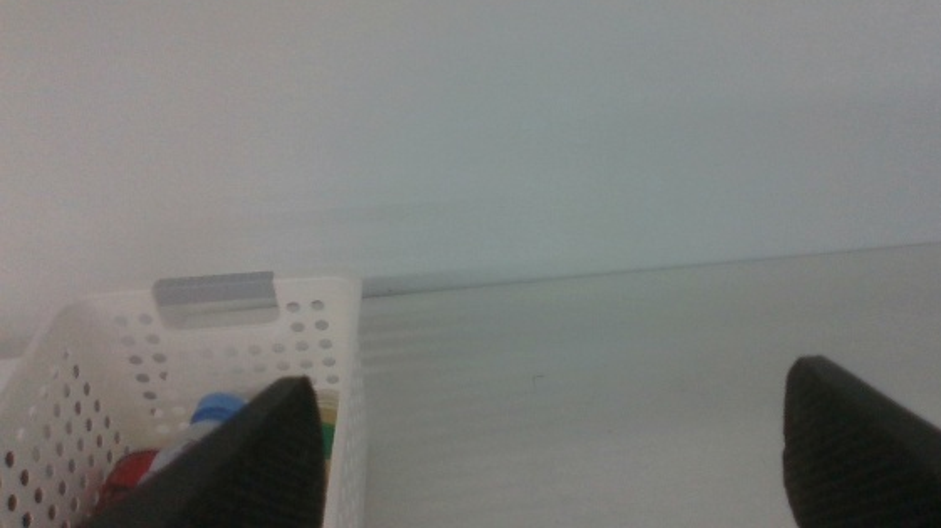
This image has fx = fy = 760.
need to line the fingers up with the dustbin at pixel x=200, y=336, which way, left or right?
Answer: left
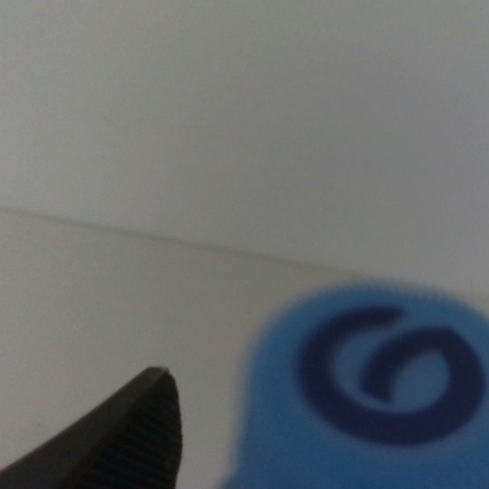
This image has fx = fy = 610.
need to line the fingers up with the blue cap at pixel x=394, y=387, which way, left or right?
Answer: right
